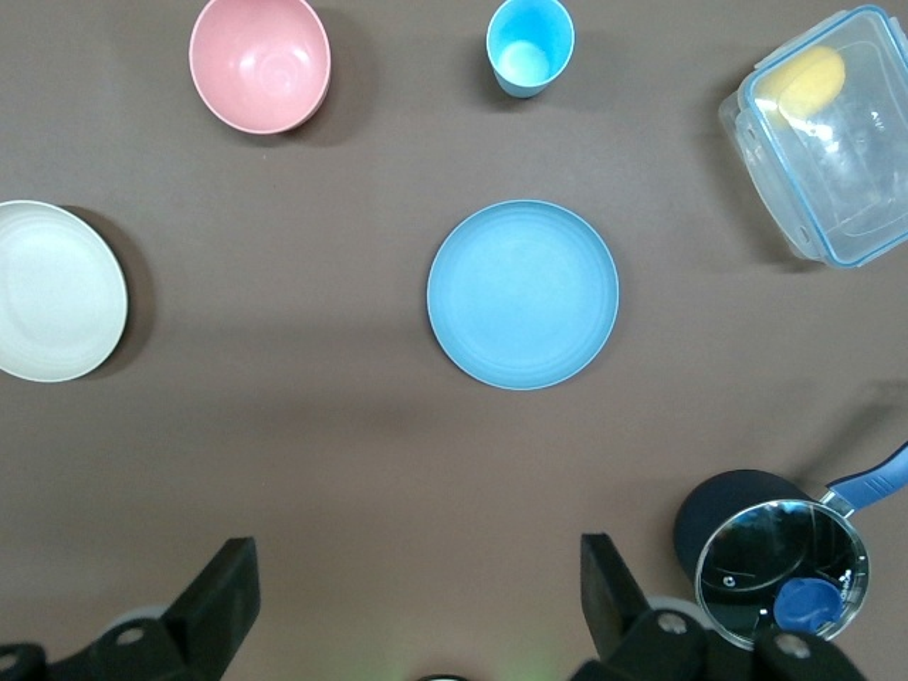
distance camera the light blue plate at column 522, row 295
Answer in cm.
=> Roughly 59.5cm.
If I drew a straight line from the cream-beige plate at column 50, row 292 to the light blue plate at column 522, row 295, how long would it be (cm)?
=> My estimate is 52.3cm.
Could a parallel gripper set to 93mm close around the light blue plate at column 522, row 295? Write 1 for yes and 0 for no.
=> 0
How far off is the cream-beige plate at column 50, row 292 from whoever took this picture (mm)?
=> Looks like 603mm.
